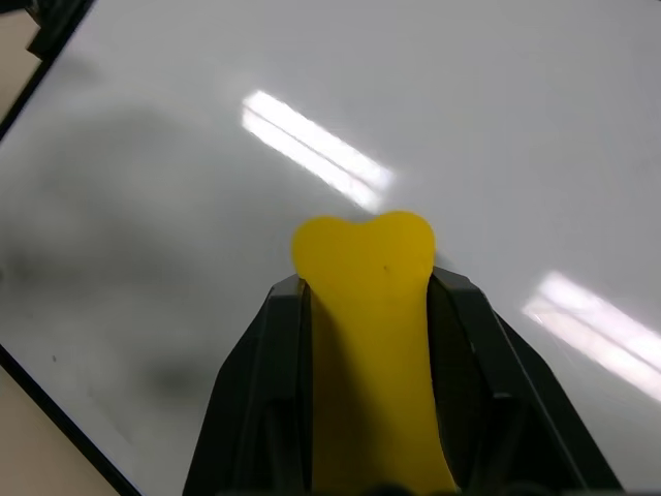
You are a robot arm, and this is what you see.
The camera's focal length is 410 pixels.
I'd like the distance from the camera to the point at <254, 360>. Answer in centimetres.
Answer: The point at <254, 360> sits about 6.8 cm away.
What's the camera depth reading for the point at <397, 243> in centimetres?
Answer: The camera is 9.0 cm from the point at <397, 243>.
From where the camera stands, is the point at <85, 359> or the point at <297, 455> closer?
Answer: The point at <297, 455> is nearer the lens.
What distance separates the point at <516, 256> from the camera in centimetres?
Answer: 12.2 cm, roughly.
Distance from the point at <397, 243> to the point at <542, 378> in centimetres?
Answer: ~3.9 cm
